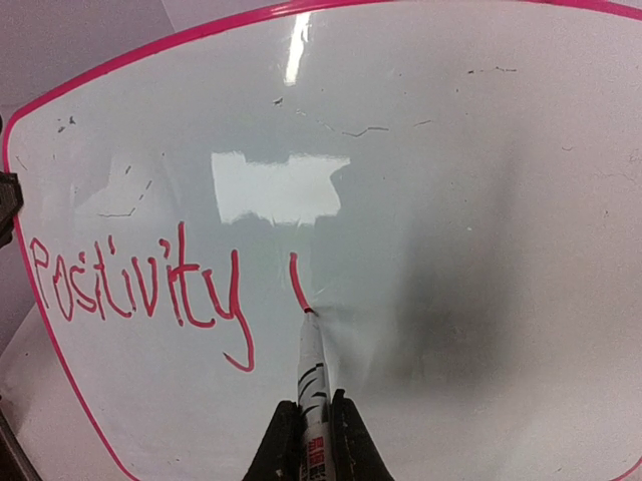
camera depth of the white-barrelled marker at (312,376) = 0.103 m
straight-line distance the white-barrelled marker at (312,376) to the spot at pixel (137,432) = 0.180 m
z offset the spot at pixel (277,383) from the spot at pixel (250,86) = 0.034 m
proximity winner the spot at pixel (463,312) vs the spot at pixel (51,212) = the spot at pixel (463,312)
est. distance the spot at pixel (594,123) to the spot at pixel (51,212) = 0.272 m
distant one of the spot at pixel (594,123), the spot at pixel (137,432) = the spot at pixel (137,432)
the spot at pixel (420,191) depth (from camera) = 0.124 m
Euclidean the spot at pixel (420,191)–the spot at pixel (463,312) = 0.054 m
